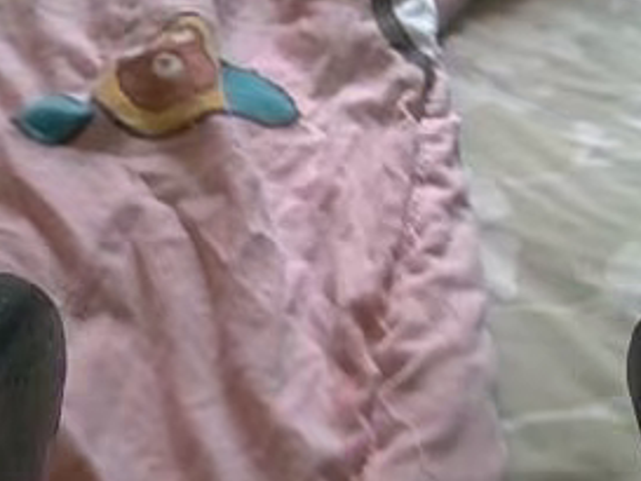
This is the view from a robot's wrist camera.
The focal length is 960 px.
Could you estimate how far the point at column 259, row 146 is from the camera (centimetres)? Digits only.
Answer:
43.4
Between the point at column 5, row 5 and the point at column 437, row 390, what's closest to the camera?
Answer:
point at column 437, row 390
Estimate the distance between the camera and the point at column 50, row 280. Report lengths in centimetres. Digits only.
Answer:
36.0
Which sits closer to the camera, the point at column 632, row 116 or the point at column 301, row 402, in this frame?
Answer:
point at column 301, row 402
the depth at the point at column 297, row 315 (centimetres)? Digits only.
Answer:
36.5
